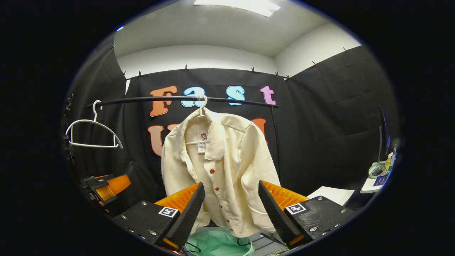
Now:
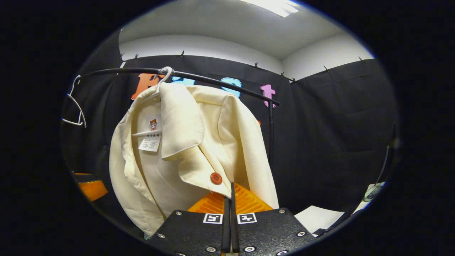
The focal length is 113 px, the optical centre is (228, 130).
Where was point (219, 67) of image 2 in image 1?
[222, 76]
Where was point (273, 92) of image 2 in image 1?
[271, 92]
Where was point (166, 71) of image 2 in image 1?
[203, 99]
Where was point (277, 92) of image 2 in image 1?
[275, 91]
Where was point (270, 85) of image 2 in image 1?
[268, 86]
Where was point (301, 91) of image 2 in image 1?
[296, 86]
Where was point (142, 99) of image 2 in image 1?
[190, 120]
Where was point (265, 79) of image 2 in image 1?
[263, 81]
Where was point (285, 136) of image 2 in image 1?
[289, 129]
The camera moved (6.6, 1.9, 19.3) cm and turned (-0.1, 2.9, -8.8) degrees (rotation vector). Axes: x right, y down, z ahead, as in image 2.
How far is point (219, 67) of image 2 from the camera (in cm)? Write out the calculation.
Match in image 1: (222, 76)
Lens distortion: too large to triangulate
Depth ≈ 99.0 cm
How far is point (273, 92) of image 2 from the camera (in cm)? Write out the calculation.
Match in image 1: (271, 92)
Lens distortion: too large to triangulate
Depth ≈ 115.0 cm
